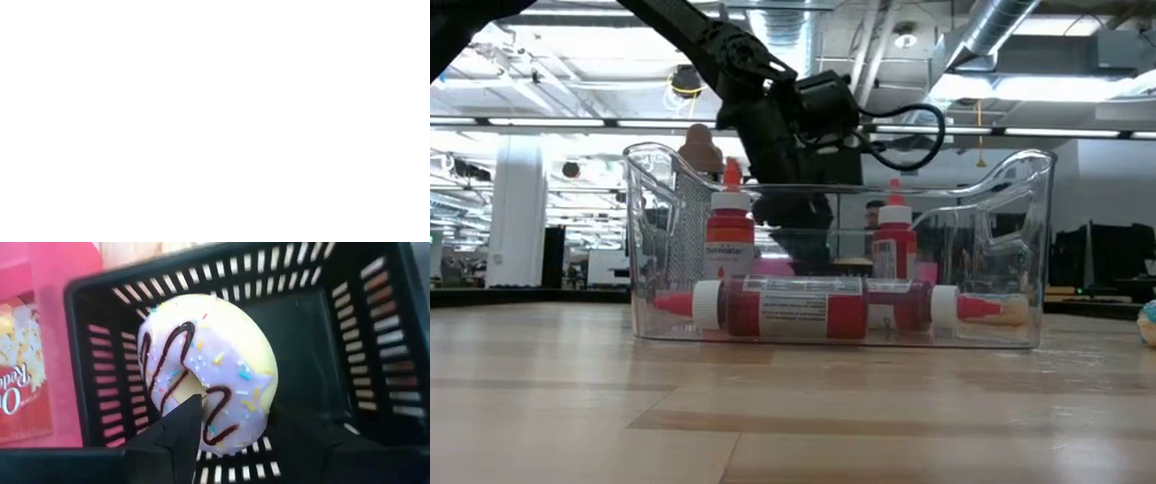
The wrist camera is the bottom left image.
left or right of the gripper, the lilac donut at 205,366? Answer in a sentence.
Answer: The lilac donut at 205,366 lies to the gripper's left.
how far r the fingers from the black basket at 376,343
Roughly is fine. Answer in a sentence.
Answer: Measured from the fingertips, the black basket at 376,343 is 8 centimetres away.
